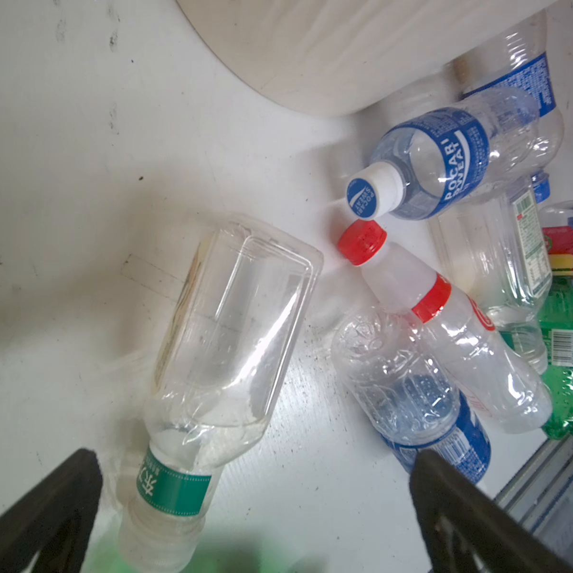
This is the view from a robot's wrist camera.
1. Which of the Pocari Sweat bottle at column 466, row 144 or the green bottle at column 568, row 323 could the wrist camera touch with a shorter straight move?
the Pocari Sweat bottle
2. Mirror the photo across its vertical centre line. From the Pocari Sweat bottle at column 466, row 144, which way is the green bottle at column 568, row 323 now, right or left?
left
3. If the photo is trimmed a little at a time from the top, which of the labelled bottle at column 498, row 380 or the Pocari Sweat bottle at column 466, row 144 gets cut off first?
the Pocari Sweat bottle
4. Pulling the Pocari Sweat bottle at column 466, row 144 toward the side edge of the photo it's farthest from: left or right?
left
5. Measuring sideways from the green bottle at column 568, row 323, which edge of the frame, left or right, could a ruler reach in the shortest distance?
right
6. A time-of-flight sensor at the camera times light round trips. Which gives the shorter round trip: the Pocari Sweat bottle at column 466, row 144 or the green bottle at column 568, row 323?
the Pocari Sweat bottle
